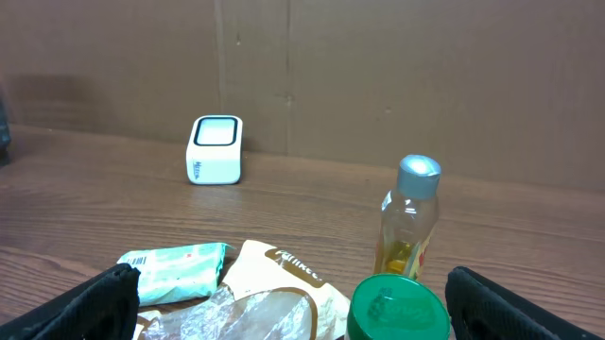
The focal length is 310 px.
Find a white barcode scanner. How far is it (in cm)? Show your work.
Pixel: (213, 157)
Endpoints: (187, 149), (240, 151)
Size in pixels = sqrt((240 - 187)^2 + (151 - 149)^2) = 53 px
Actual size ≈ 8.8 cm
Distance from the camera = focal length * actual size / size in pixels = 310 * 8.8 / 53 = 51.5 cm
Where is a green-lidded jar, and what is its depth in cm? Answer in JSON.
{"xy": [398, 311], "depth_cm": 20.6}
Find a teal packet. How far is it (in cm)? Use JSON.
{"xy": [180, 269], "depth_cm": 31.2}
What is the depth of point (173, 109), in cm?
67.7
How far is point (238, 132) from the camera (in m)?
0.54
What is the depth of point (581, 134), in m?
0.50
